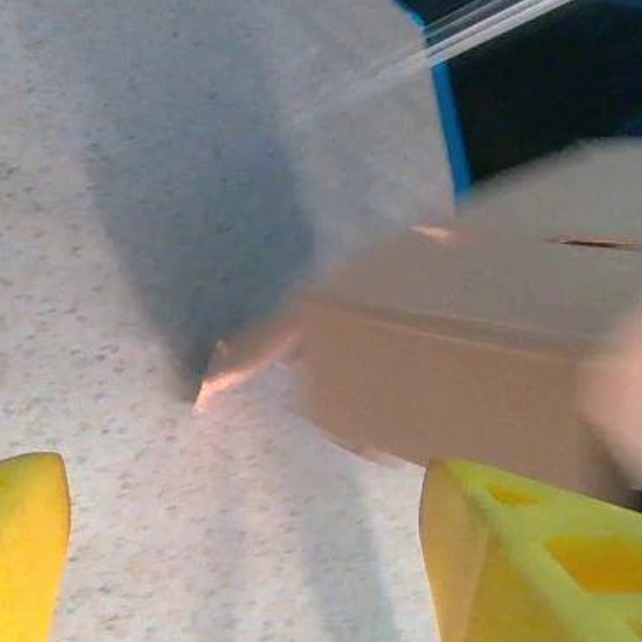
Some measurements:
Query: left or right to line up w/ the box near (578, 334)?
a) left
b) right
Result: b
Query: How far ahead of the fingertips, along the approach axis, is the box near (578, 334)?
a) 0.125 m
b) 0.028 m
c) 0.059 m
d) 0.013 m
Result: c
